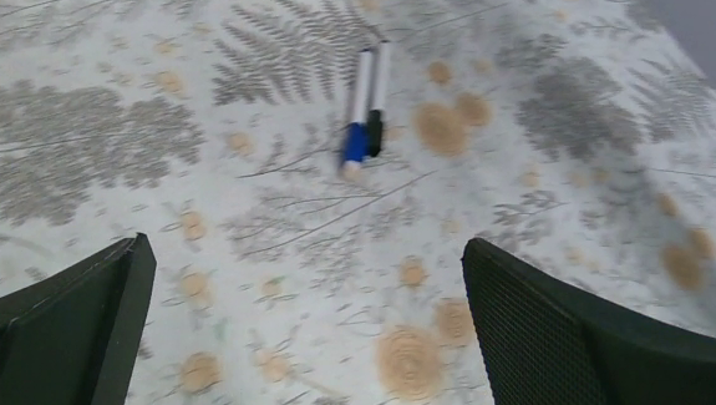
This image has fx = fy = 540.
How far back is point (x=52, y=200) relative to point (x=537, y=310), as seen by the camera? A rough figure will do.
160 mm
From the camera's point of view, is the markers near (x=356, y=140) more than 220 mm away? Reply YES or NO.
YES
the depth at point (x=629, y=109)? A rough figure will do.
508 mm
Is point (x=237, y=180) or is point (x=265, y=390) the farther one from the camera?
Point (x=237, y=180)
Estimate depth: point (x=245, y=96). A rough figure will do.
339 mm
